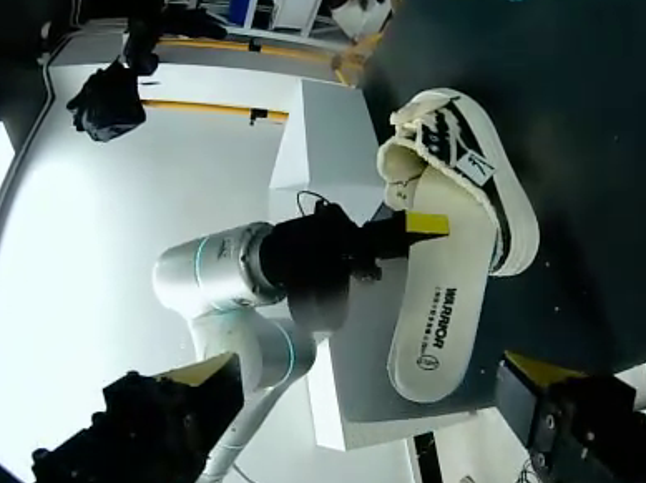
The shoe at (460, 166) is at a depth of 29.8 centimeters.
Of the two, the spot at pixel (276, 274) and the spot at pixel (411, 382), the farther is the spot at pixel (276, 274).
The depth of the spot at pixel (273, 432) is 143.7 centimeters.
Looking through the camera, the spot at pixel (532, 112) is about 28.2 centimeters away.
Depth-wise, of the spot at pixel (233, 209) and the spot at pixel (474, 450), the nearer is the spot at pixel (474, 450).
The z-distance from the camera to the spot at pixel (110, 261) is 153.7 centimeters.
Measured in 3D, the distance from the shoe at (460, 166) to the spot at pixel (276, 274) is 21.0 centimeters.
